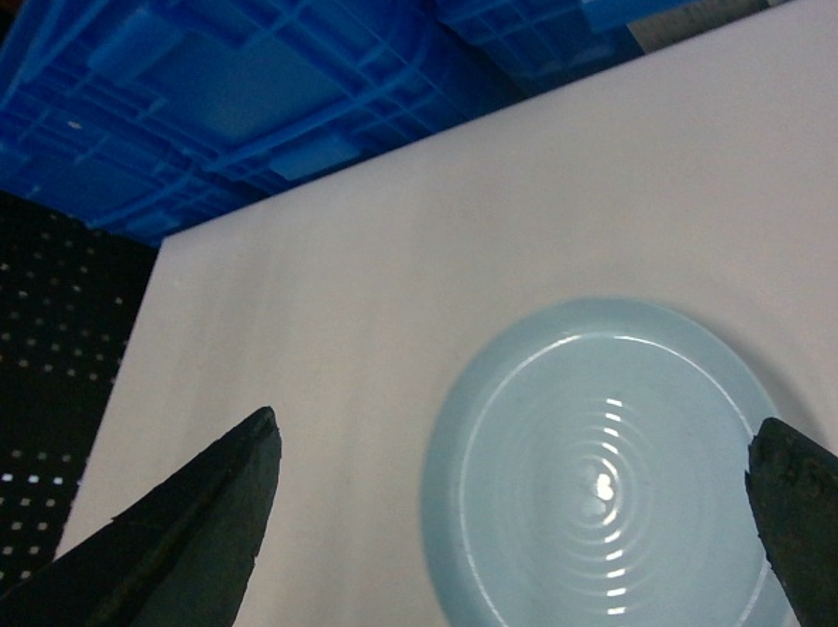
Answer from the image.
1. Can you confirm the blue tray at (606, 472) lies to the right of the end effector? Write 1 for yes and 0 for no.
1
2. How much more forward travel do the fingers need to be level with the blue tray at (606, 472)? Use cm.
~11.1 centimetres
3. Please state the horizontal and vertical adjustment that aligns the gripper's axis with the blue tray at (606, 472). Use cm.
5.7 centimetres right; 13.0 centimetres down
